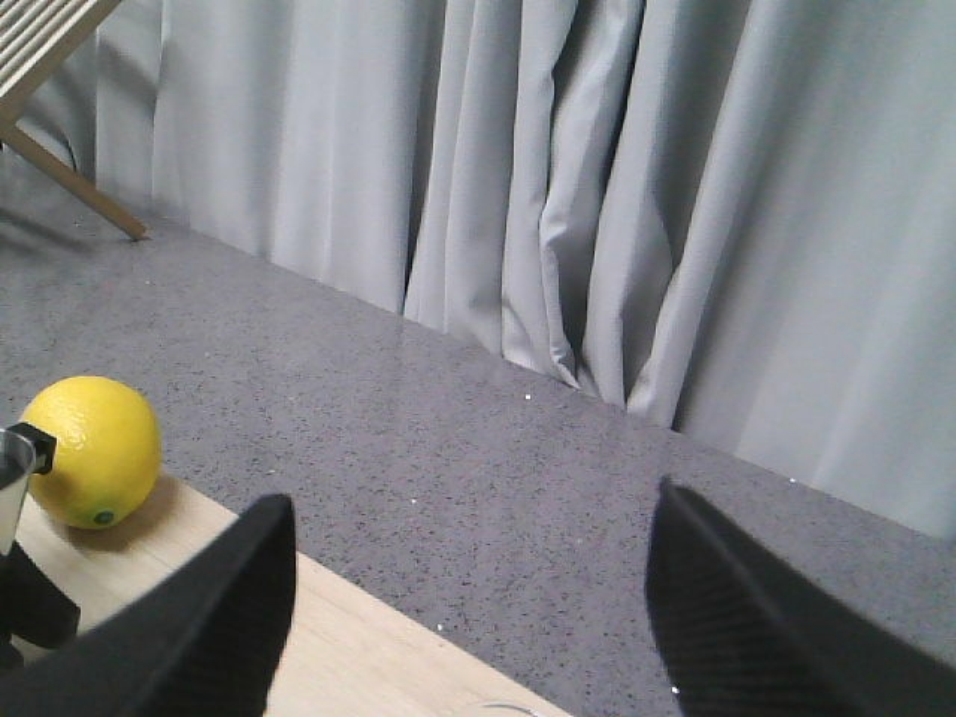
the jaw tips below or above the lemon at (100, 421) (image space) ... below
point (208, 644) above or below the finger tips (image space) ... below
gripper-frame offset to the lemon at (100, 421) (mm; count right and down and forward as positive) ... -182, 90, 225
